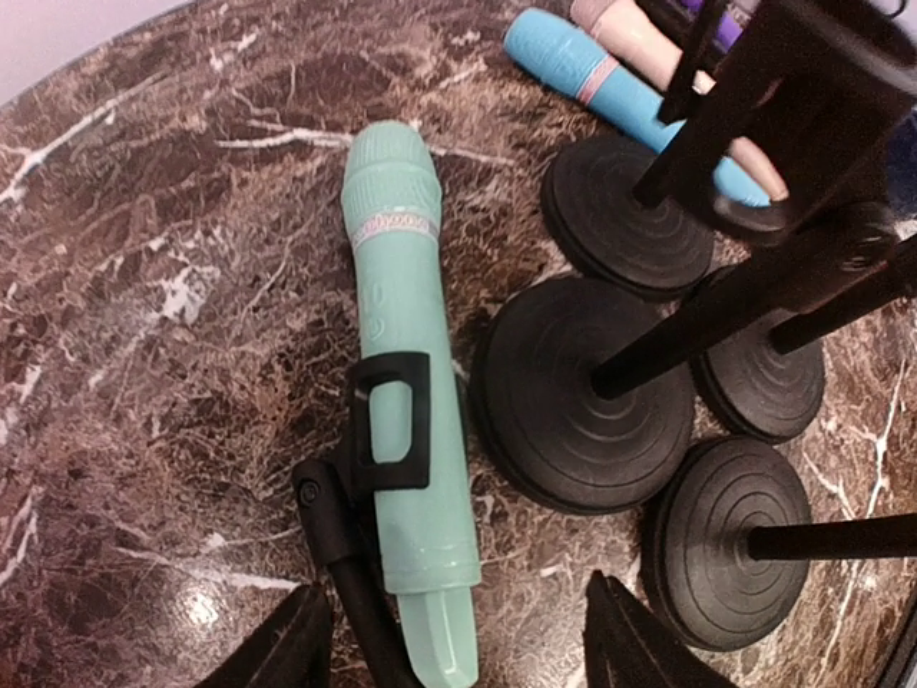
If this photo were printed across a two-page spread, which page would the black stand at (731, 541) be on, left or right?

right

If the black stand at (731, 541) gets towed away from the middle of the image, which side goes last, right or left?

left

